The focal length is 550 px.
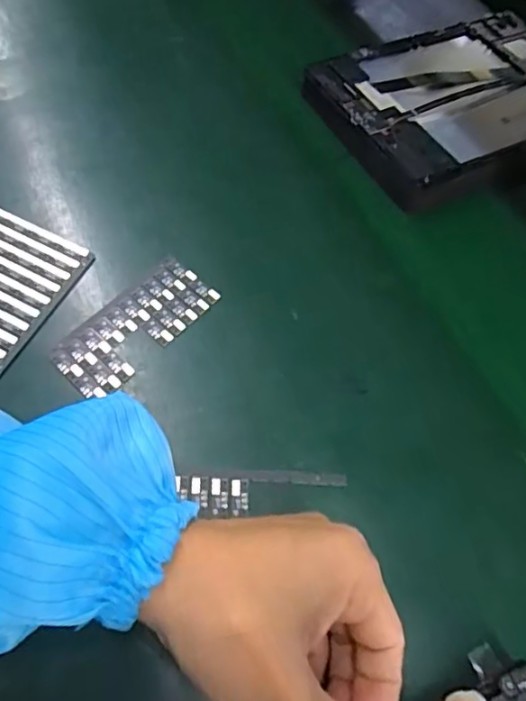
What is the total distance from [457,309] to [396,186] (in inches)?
3.81

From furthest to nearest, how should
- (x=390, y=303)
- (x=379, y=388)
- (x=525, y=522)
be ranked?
(x=390, y=303) → (x=379, y=388) → (x=525, y=522)

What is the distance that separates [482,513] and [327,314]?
0.13 metres

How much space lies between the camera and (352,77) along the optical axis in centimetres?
43.2

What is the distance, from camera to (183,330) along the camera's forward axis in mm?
328

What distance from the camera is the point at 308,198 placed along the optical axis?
39.1cm

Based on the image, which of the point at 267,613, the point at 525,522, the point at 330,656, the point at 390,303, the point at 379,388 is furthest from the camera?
the point at 390,303

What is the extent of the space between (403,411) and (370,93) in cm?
25.9

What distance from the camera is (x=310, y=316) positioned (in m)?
0.35

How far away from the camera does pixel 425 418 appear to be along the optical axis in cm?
32.7

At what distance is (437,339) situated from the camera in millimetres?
363

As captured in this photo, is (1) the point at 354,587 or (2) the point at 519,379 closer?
(1) the point at 354,587

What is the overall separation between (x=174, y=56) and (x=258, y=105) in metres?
0.10

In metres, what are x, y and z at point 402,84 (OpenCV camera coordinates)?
(0.114, -0.220, 0.435)

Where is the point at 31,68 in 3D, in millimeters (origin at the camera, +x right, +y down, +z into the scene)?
(-192, -236, 415)

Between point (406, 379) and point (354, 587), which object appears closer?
point (354, 587)

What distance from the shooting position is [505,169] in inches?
16.72

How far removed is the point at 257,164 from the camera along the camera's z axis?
40.1 centimetres

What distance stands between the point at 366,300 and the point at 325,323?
3.4 cm

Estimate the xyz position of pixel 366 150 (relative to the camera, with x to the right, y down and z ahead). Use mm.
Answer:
(77, -152, 405)

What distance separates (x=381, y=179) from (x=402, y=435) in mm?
192

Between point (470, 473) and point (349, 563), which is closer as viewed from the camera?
point (349, 563)

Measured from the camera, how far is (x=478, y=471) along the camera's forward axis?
314 mm
